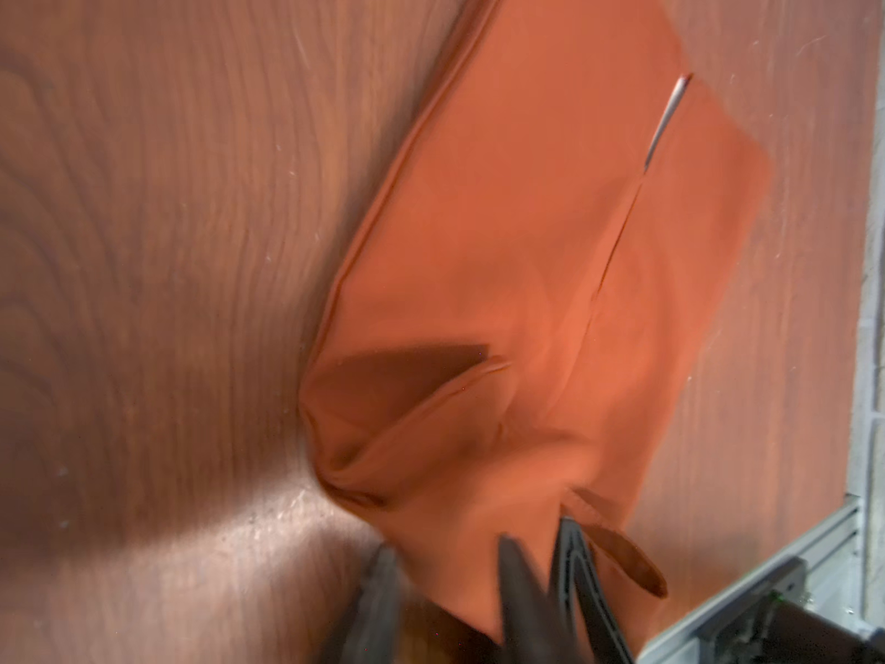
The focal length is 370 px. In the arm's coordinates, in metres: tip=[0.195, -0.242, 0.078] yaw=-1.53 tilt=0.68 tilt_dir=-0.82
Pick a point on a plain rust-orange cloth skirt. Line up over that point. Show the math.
Plain rust-orange cloth skirt: at (526, 294)
Where the gripper would land: (451, 550)
Offset right in the picture ≈ 0.070 m
Offset up in the picture ≈ 0.066 m
Picture right, in the arm's axes = (cos(yaw), sin(yaw)) = (cos(-1.53), sin(-1.53)) = (0.041, -0.999)
Picture up, in the arm's axes = (-sin(yaw), cos(yaw)) = (0.999, 0.041)
Move = offset right · picture right + offset up · picture up = 0.070 · (0.041, -0.999) + 0.066 · (0.999, 0.041) = (0.069, -0.067) m
Goal = tip + move = (0.195, -0.242) + (0.069, -0.067) = (0.264, -0.309) m
Length of the move = √(0.069² + (-0.067)²) = 0.096 m
Lined up before the move (within 0.02 m)? 0.096 ≥ 0.02, so no
